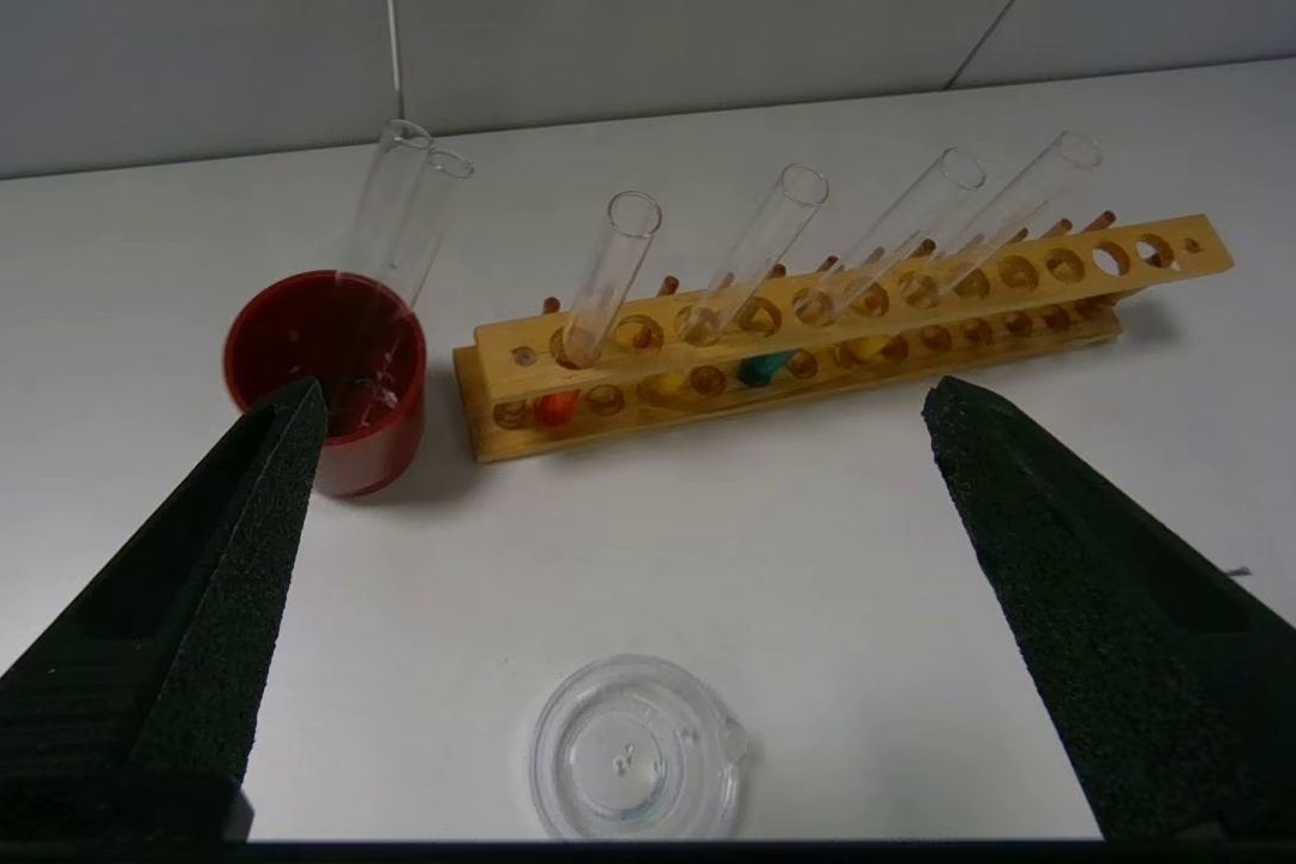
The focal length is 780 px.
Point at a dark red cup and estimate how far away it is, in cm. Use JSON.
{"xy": [319, 325], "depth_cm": 35.2}
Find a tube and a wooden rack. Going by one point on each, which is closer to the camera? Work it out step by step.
Tube: pixel (799, 190), depth ≈ 27.2 cm
Wooden rack: pixel (1013, 301), depth ≈ 39.5 cm
Compare the depths: 27.2 < 39.5
Closer to the camera: tube
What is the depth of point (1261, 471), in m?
0.473
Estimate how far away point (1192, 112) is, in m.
0.599
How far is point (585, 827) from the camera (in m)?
0.345
